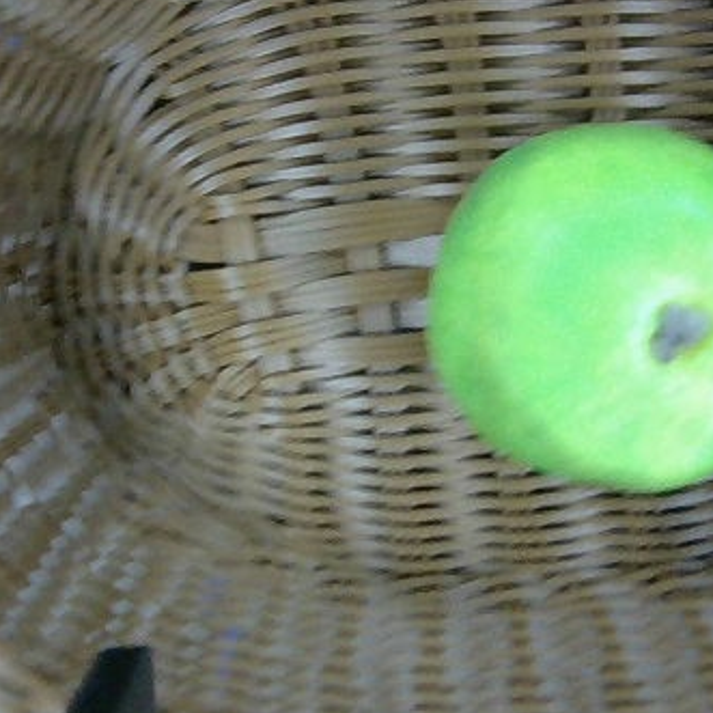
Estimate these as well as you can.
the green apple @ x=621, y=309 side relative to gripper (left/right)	right
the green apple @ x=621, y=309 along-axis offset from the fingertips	33 mm
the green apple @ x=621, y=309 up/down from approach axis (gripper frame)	up 53 mm
